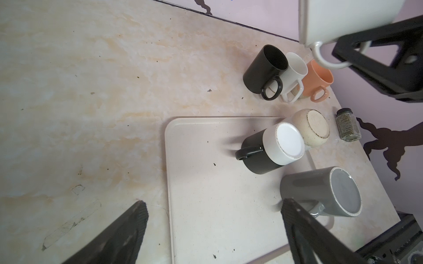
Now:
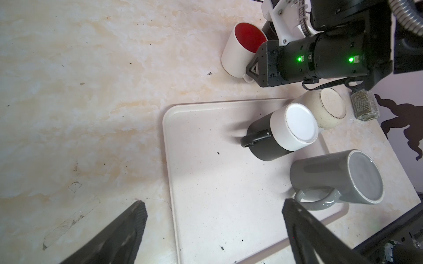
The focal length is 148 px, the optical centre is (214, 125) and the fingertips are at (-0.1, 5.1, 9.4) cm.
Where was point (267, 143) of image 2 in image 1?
[259, 158]
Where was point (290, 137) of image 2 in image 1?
[280, 152]
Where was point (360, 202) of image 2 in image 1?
[341, 214]
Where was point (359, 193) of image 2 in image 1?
[339, 206]
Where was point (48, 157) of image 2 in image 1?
[55, 159]
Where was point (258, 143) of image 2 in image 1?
[251, 157]
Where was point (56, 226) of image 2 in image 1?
[57, 227]
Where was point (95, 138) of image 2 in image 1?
[101, 144]
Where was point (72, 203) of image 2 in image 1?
[74, 205]
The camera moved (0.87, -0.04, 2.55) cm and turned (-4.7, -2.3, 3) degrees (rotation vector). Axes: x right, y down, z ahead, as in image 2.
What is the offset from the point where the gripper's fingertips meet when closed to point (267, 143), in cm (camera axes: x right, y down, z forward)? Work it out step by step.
In image 1: (259, 158)
Lens distortion: small
Without the rotation = (259, 158) rotated by (4.7, 2.3, -3) degrees = (266, 143)
Parallax in x = 266 - 267 = -1 px, too small to triangulate
Depth by eye ≈ 26.8 cm
Right of the camera ≈ 9.7 cm
Down from the camera ≈ 3.1 cm
From the fingertips = (right, down, depth) - fingertips = (9.7, 3.1, 26.8) - (-0.1, 5.1, 9.4) = (9.8, -2.0, 17.4) cm
Between the fingers? no
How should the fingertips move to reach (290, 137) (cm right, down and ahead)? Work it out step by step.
In image 1: (280, 152)
Lens distortion: small
Without the rotation = (280, 152) rotated by (4.7, 2.3, -3) degrees = (288, 136)
Parallax in x = 288 - 290 = -2 px, too small to triangulate
Depth by eye ≈ 23.4 cm
Right of the camera = (x - centre x) × depth / focal length = (290 - 214) × 23.4 / 148 = 12.0 cm
Down from the camera = (y - centre y) × depth / focal length = (137 - 125) × 23.4 / 148 = 1.9 cm
From the fingertips = (right, down, depth) - fingertips = (12.0, 1.9, 23.4) - (-0.1, 5.1, 9.4) = (12.1, -3.2, 14.0) cm
Between the fingers? no
